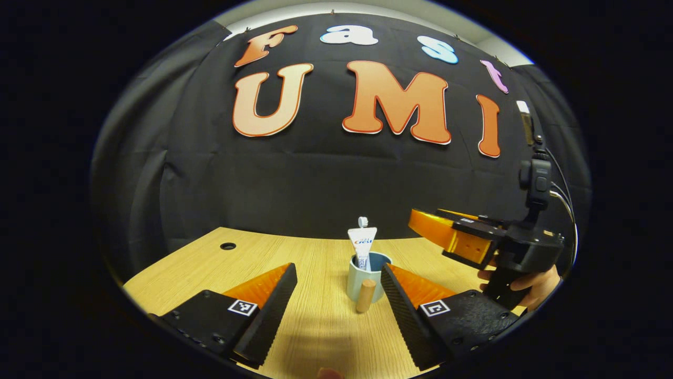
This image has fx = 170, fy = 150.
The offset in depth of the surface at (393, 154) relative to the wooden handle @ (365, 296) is 274 mm.
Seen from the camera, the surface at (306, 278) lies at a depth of 355 mm.
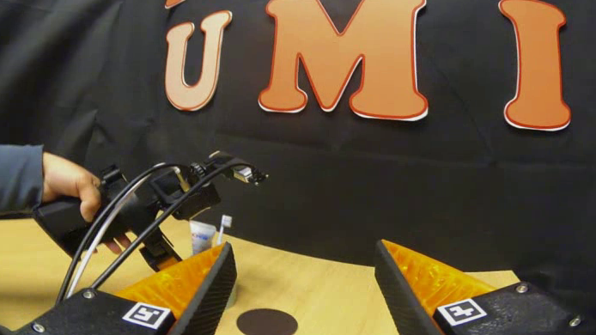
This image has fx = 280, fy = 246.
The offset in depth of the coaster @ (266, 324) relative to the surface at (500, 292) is 300 mm.
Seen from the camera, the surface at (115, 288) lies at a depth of 399 mm.
